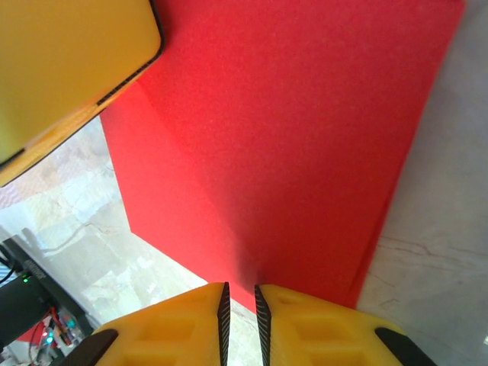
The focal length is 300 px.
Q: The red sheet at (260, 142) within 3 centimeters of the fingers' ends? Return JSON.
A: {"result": false}
